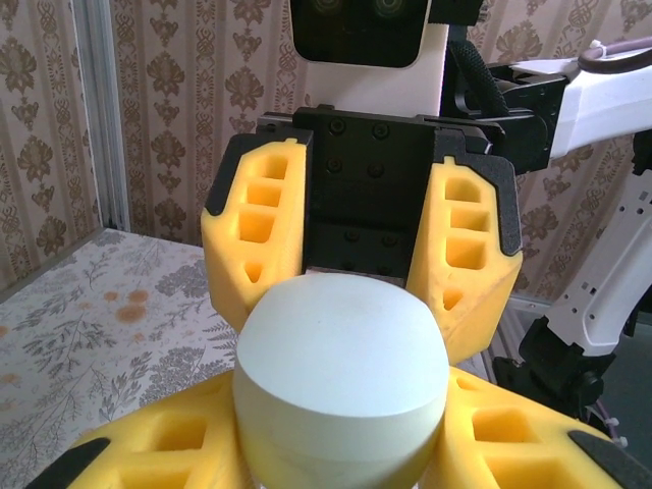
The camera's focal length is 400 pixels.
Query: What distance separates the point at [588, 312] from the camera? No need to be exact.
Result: approximately 41 cm
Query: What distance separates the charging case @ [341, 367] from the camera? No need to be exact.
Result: approximately 7 cm
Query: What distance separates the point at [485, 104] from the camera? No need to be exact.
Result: approximately 21 cm
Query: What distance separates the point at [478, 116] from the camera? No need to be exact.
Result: approximately 21 cm
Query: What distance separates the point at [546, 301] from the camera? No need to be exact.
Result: approximately 78 cm
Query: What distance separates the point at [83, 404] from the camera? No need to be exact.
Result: approximately 44 cm
